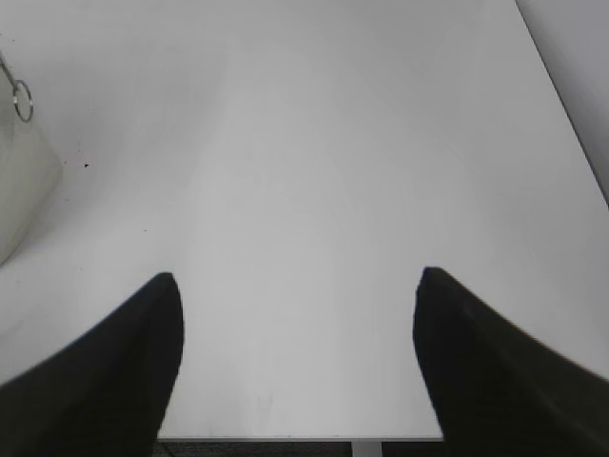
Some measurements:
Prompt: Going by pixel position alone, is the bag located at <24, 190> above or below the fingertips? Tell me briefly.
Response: The bag located at <24, 190> appears above the fingertips in the image.

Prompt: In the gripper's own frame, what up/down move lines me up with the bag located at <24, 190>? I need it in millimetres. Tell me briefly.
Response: It's 60 millimetres down.

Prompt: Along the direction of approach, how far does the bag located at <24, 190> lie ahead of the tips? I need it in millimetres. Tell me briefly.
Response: 236 millimetres along the approach axis.

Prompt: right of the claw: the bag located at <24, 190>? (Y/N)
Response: N

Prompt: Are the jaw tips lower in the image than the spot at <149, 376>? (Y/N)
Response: N.

